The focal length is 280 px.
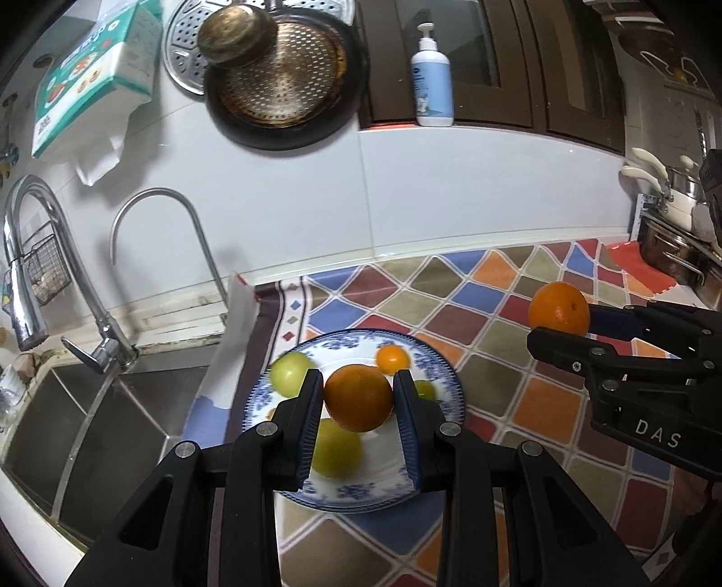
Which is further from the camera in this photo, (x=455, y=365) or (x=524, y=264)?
(x=524, y=264)

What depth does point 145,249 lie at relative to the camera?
38.4 cm

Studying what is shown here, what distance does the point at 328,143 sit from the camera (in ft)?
1.134

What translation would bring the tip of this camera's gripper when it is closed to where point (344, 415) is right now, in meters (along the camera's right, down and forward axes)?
(-0.006, 0.012, -0.017)

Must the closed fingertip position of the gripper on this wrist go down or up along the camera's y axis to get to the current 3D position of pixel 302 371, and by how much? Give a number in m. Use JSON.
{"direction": "down", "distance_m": 0.027}

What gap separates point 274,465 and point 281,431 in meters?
0.011

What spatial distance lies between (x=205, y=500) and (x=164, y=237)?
0.470 metres

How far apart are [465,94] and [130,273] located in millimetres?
713

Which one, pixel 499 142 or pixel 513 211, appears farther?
pixel 513 211

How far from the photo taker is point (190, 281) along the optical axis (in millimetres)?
432

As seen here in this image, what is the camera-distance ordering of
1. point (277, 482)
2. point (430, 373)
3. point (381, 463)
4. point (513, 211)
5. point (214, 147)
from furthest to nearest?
1. point (513, 211)
2. point (214, 147)
3. point (430, 373)
4. point (381, 463)
5. point (277, 482)

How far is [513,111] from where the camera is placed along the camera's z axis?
0.380 m

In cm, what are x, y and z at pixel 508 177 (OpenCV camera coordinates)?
(26.2, -22.6, 39.3)

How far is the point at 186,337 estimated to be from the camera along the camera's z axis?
0.420m

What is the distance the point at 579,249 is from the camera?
436 mm

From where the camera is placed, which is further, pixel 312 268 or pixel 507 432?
pixel 312 268

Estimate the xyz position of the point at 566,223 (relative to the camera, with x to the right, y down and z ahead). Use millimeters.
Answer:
(447, -178, 449)

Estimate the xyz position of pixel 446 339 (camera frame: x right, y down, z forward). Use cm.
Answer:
(11.0, 4.1, 33.2)

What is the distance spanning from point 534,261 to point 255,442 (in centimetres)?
52.4

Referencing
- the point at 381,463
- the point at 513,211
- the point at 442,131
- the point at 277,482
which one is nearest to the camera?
the point at 277,482

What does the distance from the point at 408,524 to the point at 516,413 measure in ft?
0.483

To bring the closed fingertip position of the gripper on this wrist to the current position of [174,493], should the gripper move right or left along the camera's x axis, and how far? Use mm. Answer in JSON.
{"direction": "left", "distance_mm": 44}

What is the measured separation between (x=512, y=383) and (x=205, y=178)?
19.42 inches

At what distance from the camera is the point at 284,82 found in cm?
25.2

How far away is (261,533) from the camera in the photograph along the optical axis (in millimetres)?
39

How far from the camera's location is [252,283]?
1.413ft

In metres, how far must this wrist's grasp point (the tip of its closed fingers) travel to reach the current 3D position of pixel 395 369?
0.155
